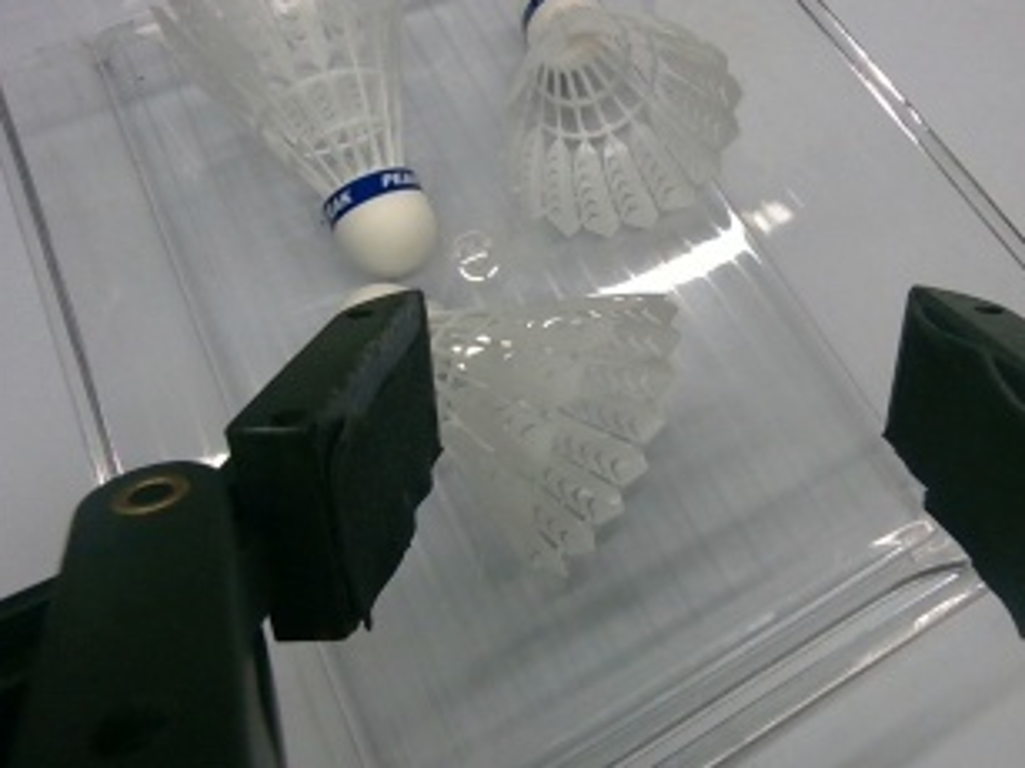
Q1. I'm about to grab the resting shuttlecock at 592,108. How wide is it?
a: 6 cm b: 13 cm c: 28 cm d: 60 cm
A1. a: 6 cm

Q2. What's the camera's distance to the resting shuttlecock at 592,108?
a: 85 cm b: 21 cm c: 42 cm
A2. b: 21 cm

